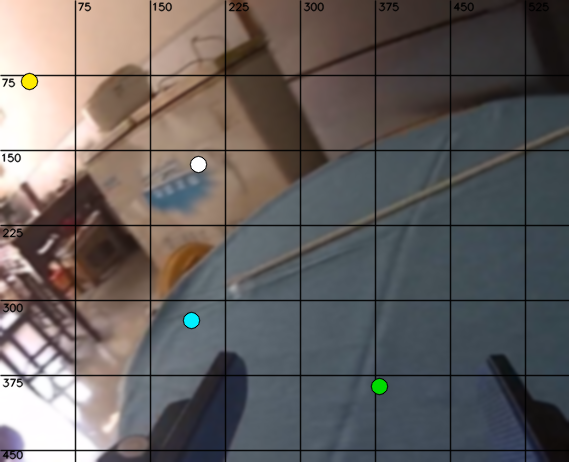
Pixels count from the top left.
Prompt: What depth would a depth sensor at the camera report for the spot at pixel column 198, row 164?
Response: The camera is 149.5 cm from the spot at pixel column 198, row 164.

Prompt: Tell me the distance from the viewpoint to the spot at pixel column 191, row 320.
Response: Somewhere near 66.2 cm.

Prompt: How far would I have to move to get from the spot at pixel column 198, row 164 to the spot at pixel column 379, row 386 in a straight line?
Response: I get 124.4 cm.

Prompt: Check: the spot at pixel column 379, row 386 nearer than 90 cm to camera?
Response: yes

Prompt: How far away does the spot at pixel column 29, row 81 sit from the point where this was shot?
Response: The spot at pixel column 29, row 81 sits about 297.8 cm away.

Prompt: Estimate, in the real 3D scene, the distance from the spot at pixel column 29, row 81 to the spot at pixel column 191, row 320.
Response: That's roughly 331.3 cm.

